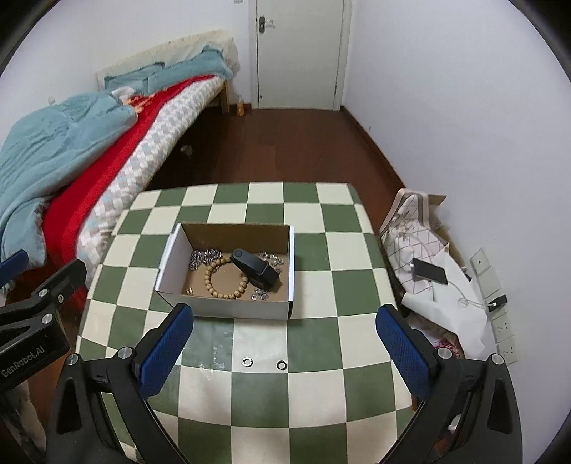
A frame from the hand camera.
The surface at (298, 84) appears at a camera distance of 175.5 cm.
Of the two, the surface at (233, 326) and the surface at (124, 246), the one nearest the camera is the surface at (233, 326).
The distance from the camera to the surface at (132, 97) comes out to 121.2 cm.
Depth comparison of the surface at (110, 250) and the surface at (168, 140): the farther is the surface at (168, 140).
